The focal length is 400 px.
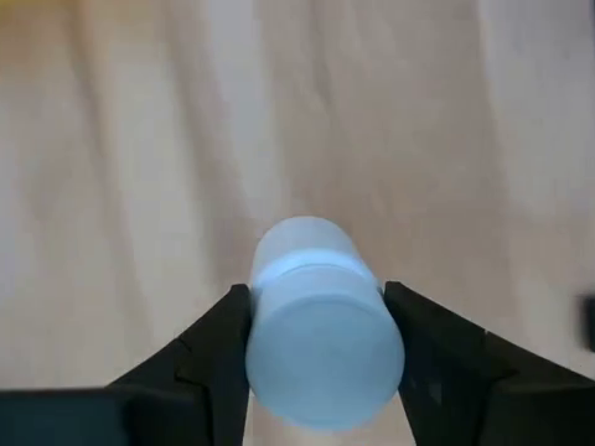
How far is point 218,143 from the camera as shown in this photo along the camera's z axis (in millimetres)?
193

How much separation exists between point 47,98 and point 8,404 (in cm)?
21.1

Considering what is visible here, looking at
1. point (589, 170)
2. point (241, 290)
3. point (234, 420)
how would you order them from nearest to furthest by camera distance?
point (234, 420), point (241, 290), point (589, 170)

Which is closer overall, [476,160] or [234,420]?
[234,420]

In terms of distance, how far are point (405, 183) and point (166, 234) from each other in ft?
0.39

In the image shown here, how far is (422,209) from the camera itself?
18.8 centimetres

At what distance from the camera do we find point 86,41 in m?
0.20

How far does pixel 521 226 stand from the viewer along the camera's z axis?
18.5cm

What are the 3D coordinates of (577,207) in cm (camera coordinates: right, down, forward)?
(12.3, -0.7, 18.3)

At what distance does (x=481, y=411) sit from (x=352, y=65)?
0.16 metres

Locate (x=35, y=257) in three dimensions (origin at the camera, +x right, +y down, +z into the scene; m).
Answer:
(-0.140, 0.018, 0.204)

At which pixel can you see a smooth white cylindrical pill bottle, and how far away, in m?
(319,323), 0.087 m

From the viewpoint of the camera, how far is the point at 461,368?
66mm

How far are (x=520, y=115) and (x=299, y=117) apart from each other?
0.321 feet

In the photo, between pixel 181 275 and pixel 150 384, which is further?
pixel 181 275

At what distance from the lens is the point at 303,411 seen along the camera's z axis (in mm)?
91

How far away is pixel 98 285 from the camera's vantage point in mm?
202

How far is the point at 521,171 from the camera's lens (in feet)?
0.60
